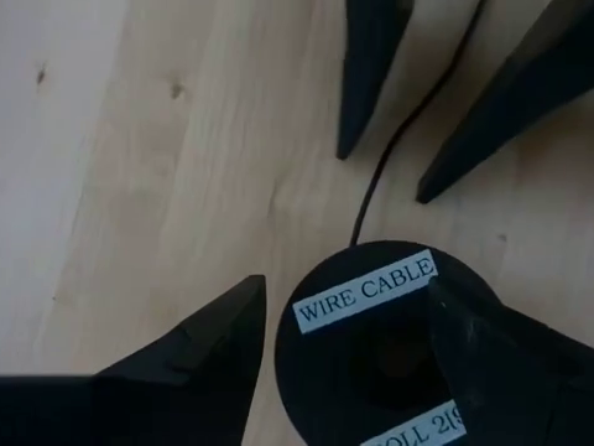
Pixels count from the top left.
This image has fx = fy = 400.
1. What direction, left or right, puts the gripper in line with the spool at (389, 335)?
right
